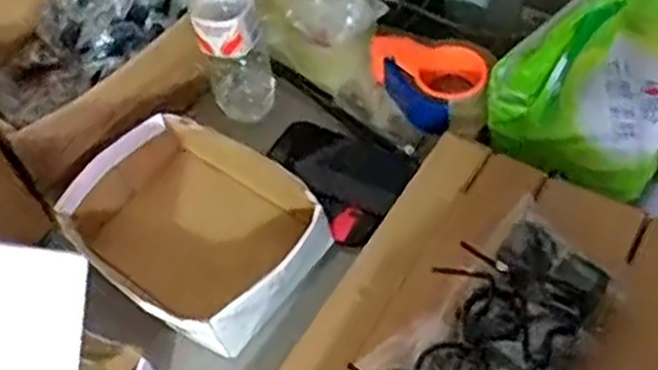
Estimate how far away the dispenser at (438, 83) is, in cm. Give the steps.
Edge pixels: (370, 65), (491, 65)
Real size ≈ 13.5 cm
Size in the image = 491 - 370 = 121 px
Focal length ≈ 800 px
Distance = focal length · real size / size in the image = 800 · 13.5 / 121 = 89.3 cm
